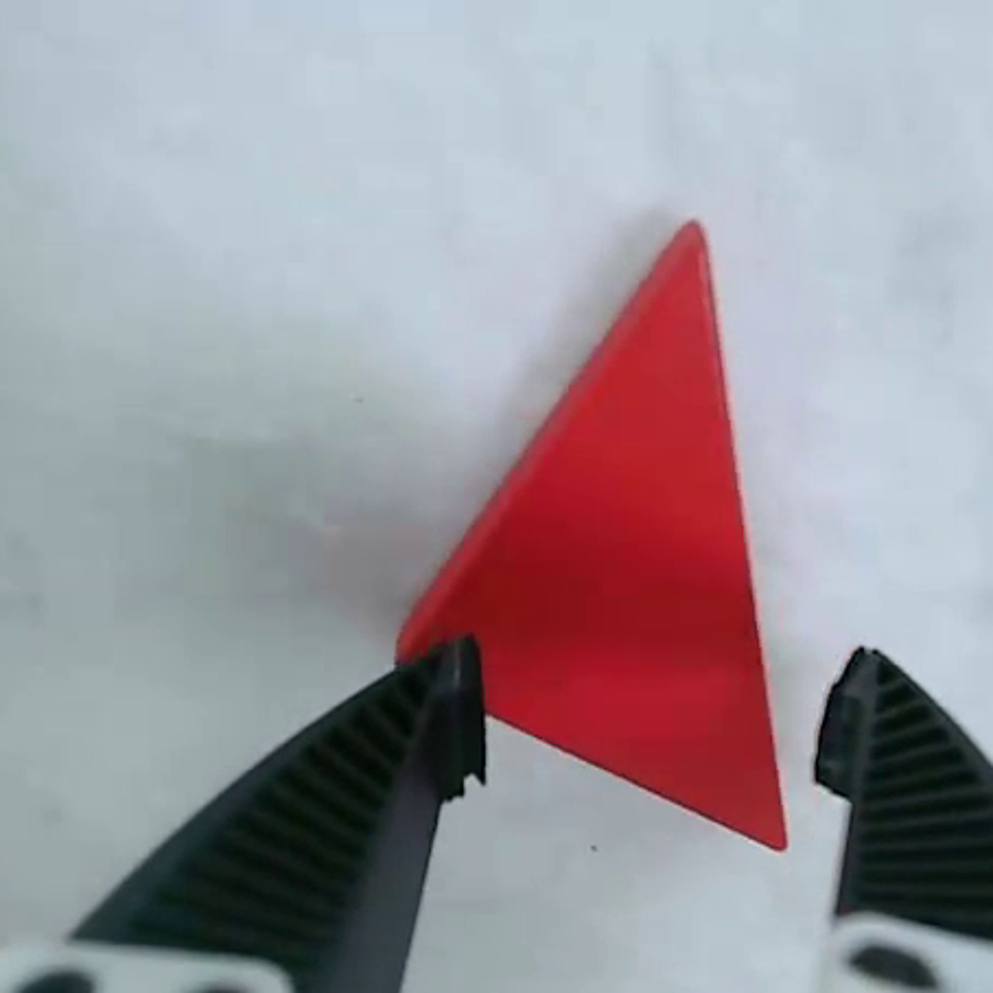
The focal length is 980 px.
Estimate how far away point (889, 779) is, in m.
0.10
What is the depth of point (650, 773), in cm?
13.7
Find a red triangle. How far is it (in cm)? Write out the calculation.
Pixel: (633, 565)
Edges: (436, 576), (743, 534)
Span in the image = √((743 - 436)² + (576 - 534)²) = 310 px
Actual span ≈ 4.0 cm
Depth = focal length · actual span / span in the image = 980 · 4.0 / 310 = 12.6 cm
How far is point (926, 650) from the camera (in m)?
0.14
